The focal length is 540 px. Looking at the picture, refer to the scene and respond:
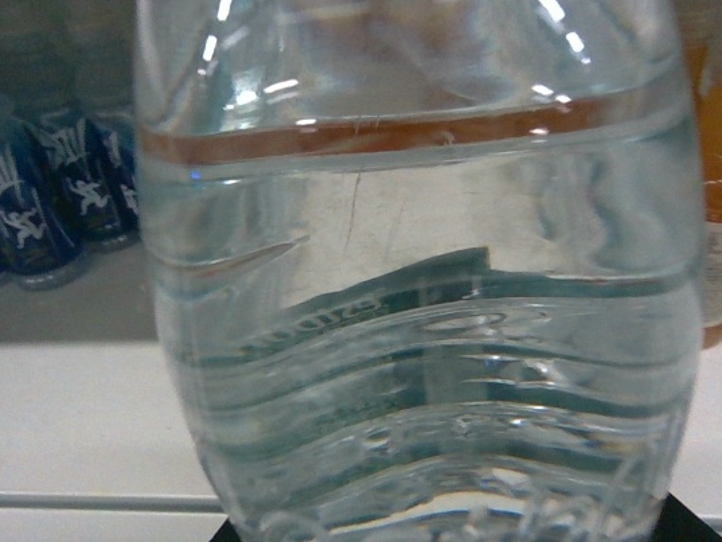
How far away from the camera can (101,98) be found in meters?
0.46

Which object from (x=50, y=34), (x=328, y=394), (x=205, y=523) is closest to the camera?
(x=328, y=394)

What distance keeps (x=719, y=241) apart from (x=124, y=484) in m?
0.39

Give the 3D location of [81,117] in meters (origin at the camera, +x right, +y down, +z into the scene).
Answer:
(-0.250, -0.137, 0.493)

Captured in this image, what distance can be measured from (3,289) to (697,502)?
591mm

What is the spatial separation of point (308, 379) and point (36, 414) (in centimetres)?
37.2

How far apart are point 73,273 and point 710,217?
0.53 m

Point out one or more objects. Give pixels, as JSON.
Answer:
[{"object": "clear ribbed plastic water bottle", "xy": [410, 331]}]

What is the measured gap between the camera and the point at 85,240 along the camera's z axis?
0.54 metres

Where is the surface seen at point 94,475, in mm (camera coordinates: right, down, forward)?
(-166, 128, 336)

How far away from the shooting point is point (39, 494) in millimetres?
330

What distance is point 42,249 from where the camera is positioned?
19.60 inches

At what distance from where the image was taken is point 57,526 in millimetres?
327

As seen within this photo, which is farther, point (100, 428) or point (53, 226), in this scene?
point (53, 226)

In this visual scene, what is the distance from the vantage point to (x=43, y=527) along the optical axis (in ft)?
1.08

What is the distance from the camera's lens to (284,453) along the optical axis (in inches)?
3.22

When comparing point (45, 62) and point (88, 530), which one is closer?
point (88, 530)

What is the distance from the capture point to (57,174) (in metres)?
0.51
